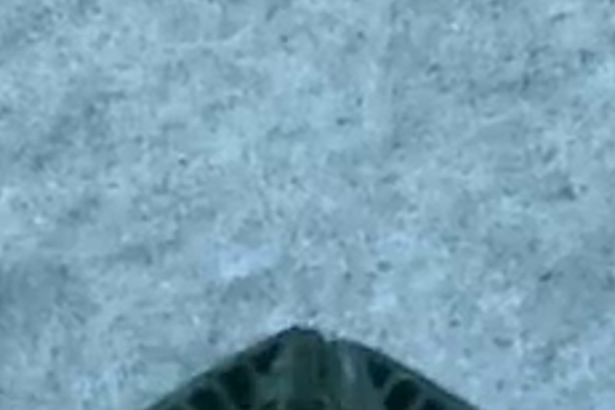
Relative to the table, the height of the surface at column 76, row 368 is zero centimetres.
